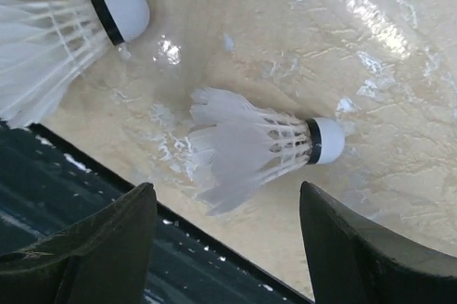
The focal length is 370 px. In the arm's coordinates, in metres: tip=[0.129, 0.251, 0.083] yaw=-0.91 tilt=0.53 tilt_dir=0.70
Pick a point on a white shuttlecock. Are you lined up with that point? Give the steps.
White shuttlecock: at (20, 51)
Going straight down, the gripper lands at: (228, 173)
Offset right in the picture ≈ -0.090 m
Offset up in the picture ≈ 0.054 m
Picture right, in the arm's axes = (cos(yaw), sin(yaw)) = (cos(-0.91), sin(-0.91)) = (0.614, -0.790)
Picture up, in the arm's axes = (-sin(yaw), cos(yaw)) = (0.790, 0.614)
Move = offset right × picture right + offset up × picture up = -0.090 × (0.614, -0.790) + 0.054 × (0.790, 0.614) = (-0.013, 0.104) m
New position = tip + move = (0.129, 0.251) + (-0.013, 0.104) = (0.116, 0.355) m
Distance to move = √((-0.013)² + 0.104²) = 0.105 m
Lined up (within 0.02 m)? 0.105 ≥ 0.02, so no
